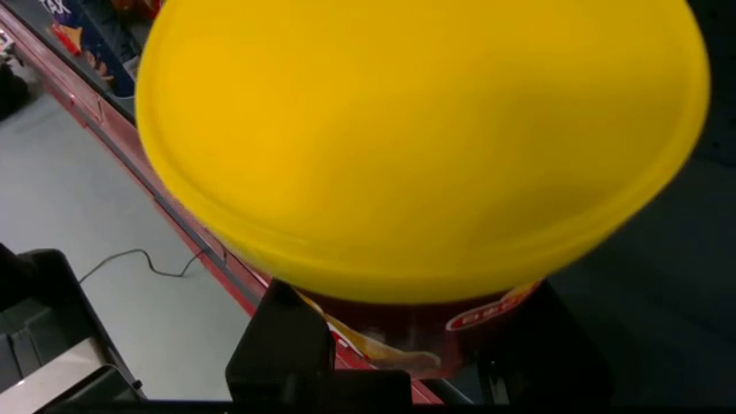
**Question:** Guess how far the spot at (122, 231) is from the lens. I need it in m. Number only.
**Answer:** 1.546

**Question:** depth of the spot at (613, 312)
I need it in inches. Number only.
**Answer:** 9.3

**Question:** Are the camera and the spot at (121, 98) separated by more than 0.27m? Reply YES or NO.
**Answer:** YES

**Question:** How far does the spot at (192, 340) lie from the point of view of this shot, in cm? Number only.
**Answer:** 123.0

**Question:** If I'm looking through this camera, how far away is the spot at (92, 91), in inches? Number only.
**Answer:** 21.4

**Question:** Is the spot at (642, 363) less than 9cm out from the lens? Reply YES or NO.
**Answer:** NO

